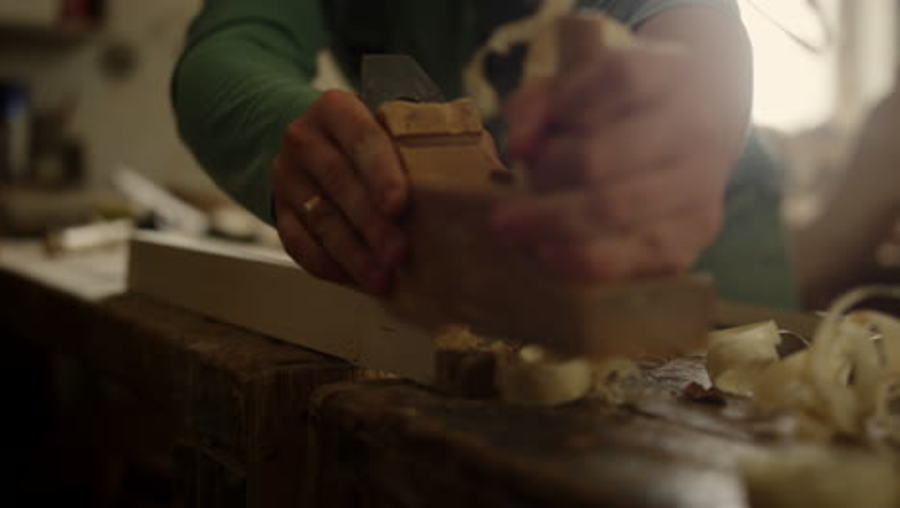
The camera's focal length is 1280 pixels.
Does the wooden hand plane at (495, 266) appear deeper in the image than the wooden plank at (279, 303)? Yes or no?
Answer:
no
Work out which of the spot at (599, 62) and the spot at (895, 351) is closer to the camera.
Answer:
spot at (599, 62)
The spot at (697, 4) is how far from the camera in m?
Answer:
0.708
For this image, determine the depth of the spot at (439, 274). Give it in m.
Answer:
0.624
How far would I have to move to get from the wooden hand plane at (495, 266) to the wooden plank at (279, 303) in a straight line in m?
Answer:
0.253
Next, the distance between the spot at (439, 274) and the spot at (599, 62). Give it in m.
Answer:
0.138
